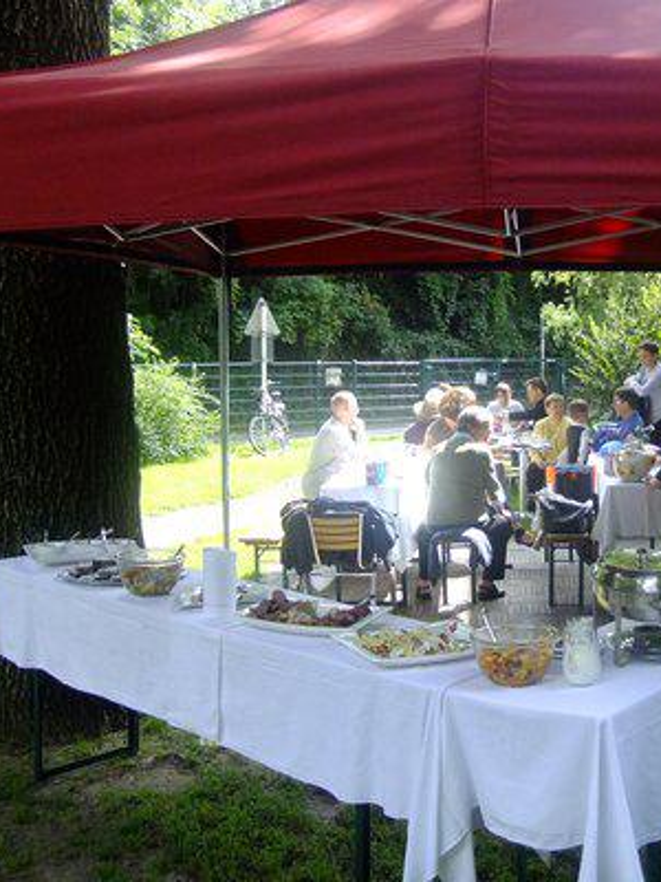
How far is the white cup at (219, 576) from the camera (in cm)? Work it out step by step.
Edges: (219, 546), (220, 613)
True span ~ 20.9 cm
Apparent span = sqrt((220 - 219)**2 + (613 - 546)**2) = 67 px
Focal length ~ 1130 px
Depth = focal length * true span / apparent span = 1130 * 20.9 / 67 = 352.5 cm
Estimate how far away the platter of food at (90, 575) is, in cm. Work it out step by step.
Edges: (59, 574), (120, 574)
True span ~ 21.6 cm
Apparent span = 120 - 59 = 61 px
Depth = focal length * true span / apparent span = 1130 * 21.6 / 61 = 400.1 cm
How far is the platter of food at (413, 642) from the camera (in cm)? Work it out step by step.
Edges: (339, 641), (471, 641)
True span ~ 34.8 cm
Apparent span = 471 - 339 = 132 px
Depth = focal length * true span / apparent span = 1130 * 34.8 / 132 = 297.9 cm
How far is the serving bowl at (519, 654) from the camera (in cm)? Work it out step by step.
Edges: (473, 642), (556, 642)
True span ~ 19.8 cm
Apparent span = 556 - 473 = 83 px
Depth = focal length * true span / apparent span = 1130 * 19.8 / 83 = 269.6 cm
